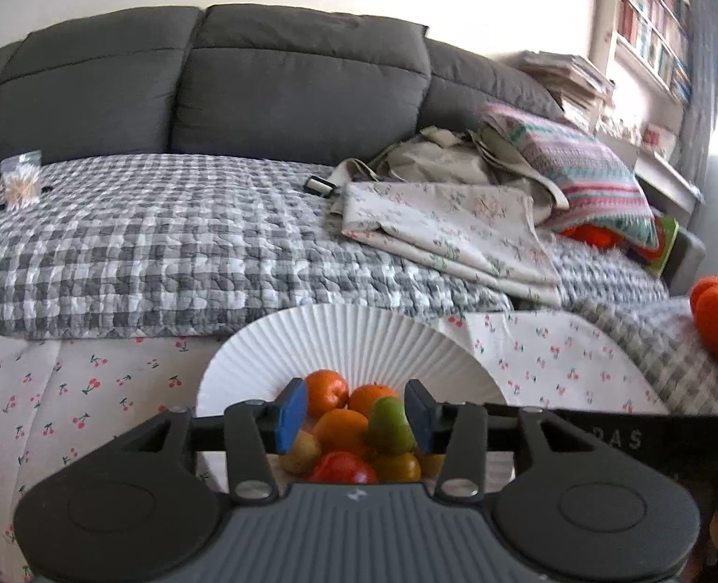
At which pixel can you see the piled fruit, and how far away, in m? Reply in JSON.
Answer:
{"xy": [342, 428], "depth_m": 0.193}

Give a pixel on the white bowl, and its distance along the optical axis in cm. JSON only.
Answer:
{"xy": [361, 336], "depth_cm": 29.0}

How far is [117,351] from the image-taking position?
245mm

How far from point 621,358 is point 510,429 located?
1.177 feet

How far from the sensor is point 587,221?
52.5cm

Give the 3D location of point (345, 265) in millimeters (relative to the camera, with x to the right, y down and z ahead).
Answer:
(-14, -27, 353)

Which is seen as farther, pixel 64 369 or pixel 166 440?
pixel 64 369

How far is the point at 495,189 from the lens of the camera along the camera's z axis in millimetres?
516

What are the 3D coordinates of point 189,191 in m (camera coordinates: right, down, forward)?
(-0.232, -0.138, 0.427)

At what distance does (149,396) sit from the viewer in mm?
221

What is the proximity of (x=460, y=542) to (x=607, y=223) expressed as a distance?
70.5cm

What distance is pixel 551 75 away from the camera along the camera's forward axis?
0.901 meters

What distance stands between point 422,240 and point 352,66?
554 millimetres

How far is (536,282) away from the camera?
1.372ft

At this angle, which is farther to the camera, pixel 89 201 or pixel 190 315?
pixel 89 201

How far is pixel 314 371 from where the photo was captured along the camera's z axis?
263mm

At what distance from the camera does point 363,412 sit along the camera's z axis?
21.8cm

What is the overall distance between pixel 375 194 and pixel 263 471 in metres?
0.489

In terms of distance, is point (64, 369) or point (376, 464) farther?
point (64, 369)
